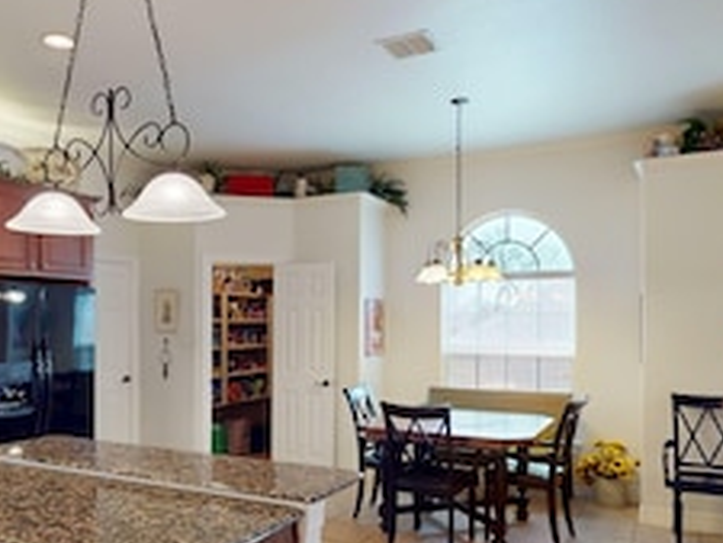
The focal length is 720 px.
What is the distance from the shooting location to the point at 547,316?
237 inches

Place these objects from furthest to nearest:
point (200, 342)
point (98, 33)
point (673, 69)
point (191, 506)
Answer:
point (200, 342) → point (673, 69) → point (98, 33) → point (191, 506)

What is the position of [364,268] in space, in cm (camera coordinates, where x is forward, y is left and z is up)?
(616, 1, -1)

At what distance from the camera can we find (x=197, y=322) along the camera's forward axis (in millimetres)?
5853

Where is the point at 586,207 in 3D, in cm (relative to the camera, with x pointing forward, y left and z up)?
(590, -173, 47)

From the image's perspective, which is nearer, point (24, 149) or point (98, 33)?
point (98, 33)

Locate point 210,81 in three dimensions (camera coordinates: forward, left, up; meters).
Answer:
(4.34, 0.93, 1.10)

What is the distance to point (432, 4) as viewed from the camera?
346 centimetres

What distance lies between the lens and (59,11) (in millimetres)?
3347

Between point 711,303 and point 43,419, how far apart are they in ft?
14.1

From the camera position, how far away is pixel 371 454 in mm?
5100

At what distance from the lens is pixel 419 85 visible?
4545mm

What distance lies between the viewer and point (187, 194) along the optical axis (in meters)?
2.27

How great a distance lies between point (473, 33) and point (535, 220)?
258cm

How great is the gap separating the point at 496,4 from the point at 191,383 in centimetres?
382

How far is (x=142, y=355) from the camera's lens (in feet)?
19.5

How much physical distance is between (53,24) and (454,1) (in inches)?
75.1

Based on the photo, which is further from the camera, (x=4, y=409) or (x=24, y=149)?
(x=24, y=149)

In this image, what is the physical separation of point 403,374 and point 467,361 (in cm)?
58

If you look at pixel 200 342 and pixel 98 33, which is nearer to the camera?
pixel 98 33

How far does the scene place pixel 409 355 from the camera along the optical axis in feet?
21.0

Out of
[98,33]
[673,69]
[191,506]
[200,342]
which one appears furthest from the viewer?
[200,342]

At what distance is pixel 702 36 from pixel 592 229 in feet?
6.90
